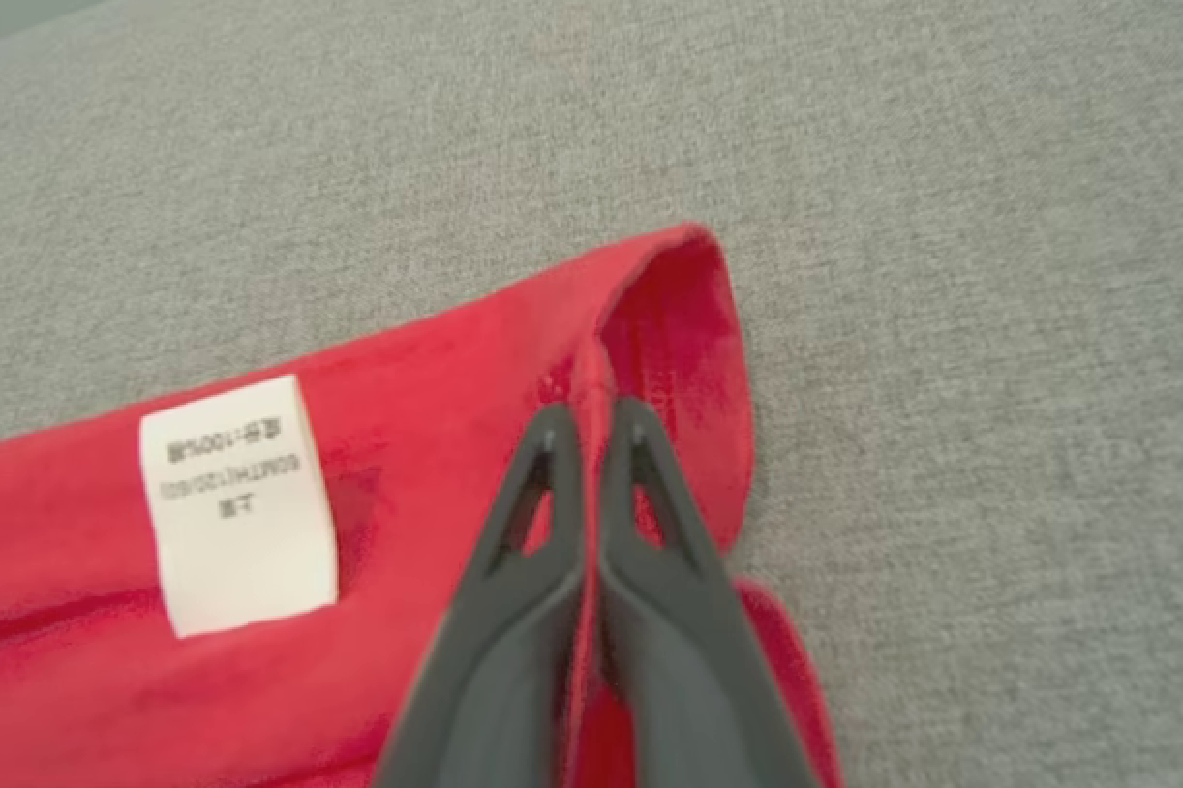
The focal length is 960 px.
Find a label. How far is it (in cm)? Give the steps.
Location: (235, 479)
Endpoints: (214, 396), (260, 620)
Apparent span = sqrt((260 - 214)**2 + (620 - 396)**2) = 229 px
Actual span ~ 3.3 cm
Depth = focal length * actual span / apparent span = 960 * 3.3 / 229 = 13.8 cm
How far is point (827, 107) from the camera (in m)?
0.186
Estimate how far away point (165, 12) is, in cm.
32.7
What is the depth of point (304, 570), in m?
0.132
